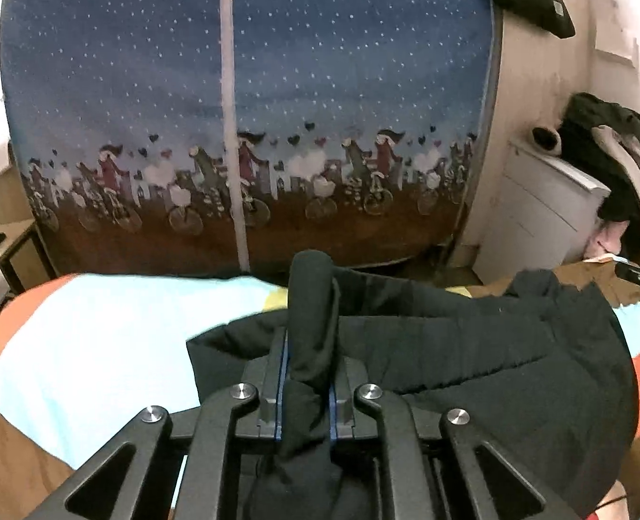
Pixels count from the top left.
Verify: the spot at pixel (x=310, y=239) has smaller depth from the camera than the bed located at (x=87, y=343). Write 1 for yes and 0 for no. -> 0
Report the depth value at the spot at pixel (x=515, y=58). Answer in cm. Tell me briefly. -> 67.9 cm from the camera.
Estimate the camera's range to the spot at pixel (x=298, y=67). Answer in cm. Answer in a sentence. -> The depth is 57.6 cm.
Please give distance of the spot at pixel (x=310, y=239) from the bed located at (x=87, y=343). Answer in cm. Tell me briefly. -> Just about 67.7 cm.
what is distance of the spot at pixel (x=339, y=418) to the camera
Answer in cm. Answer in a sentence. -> The depth is 7.6 cm.
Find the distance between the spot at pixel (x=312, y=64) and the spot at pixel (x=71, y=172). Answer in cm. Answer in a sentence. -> They're about 72.6 cm apart.
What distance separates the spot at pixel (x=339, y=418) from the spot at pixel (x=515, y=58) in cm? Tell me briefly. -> Looks like 119.4 cm.
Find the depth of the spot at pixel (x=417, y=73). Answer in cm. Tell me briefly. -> Maybe 63.5 cm.
